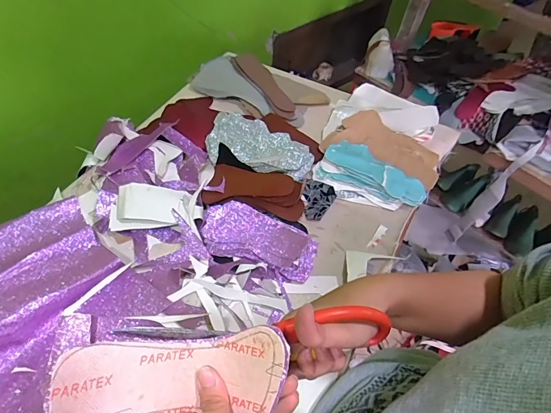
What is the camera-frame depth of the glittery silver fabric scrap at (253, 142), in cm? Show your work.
Edges: (207, 136), (314, 161)
True size across the line of sight ≈ 22.7 cm
Apparent size = √((314 - 207)² + (161 - 136)²) = 110 px
Focal length ≈ 370 px
Depth = focal length × true size / apparent size = 370 × 22.7 / 110 = 76.4 cm
